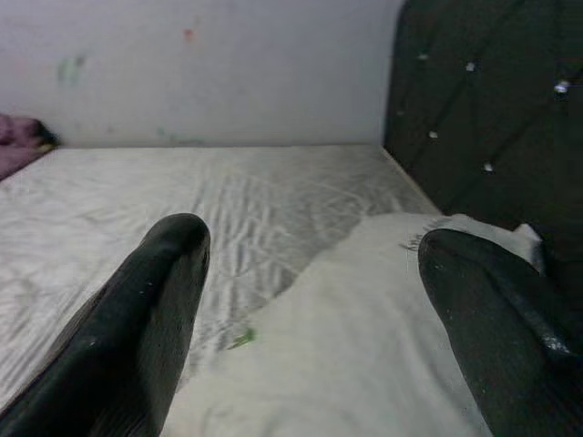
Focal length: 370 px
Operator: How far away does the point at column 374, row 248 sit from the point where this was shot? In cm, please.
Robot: The range from the camera to the point at column 374, row 248 is 53.4 cm.
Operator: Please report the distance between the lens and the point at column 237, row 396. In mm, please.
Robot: The camera is separated from the point at column 237, row 396 by 360 mm.
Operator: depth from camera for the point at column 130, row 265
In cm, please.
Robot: In this image, the depth of the point at column 130, row 265 is roughly 7.3 cm.
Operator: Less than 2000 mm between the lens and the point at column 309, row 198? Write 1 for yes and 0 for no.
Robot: 1
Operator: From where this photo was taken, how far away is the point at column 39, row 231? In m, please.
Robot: The camera is separated from the point at column 39, row 231 by 0.875 m.
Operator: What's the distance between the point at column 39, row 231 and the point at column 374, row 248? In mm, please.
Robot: The point at column 374, row 248 lies at a distance from the point at column 39, row 231 of about 802 mm.
